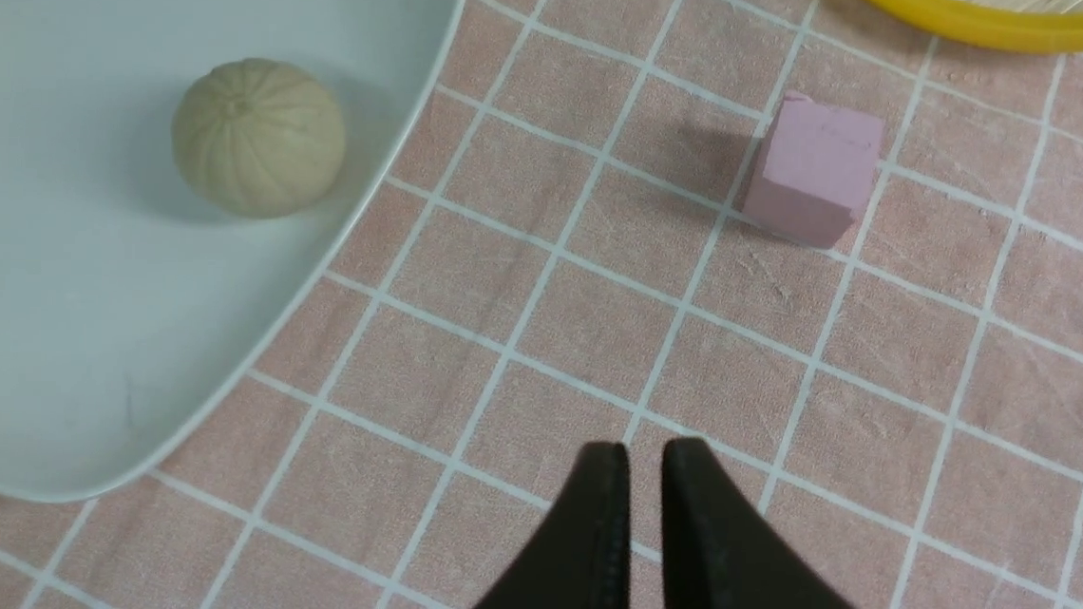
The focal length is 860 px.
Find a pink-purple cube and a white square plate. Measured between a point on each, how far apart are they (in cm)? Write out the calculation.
Pink-purple cube: pixel (815, 167), depth: about 27.6 cm
White square plate: pixel (95, 323), depth: about 28.5 cm
Difference across the image: about 24.0 cm
Depth difference = 28.5 - 27.6 = 0.9 cm
Straight-line distance = sqrt(difference across the image^2 + depth difference^2) = sqrt(24.0^2 + 0.9^2) = 24.0 cm
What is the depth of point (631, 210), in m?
0.307
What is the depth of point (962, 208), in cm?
31.2
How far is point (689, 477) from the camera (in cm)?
10.1
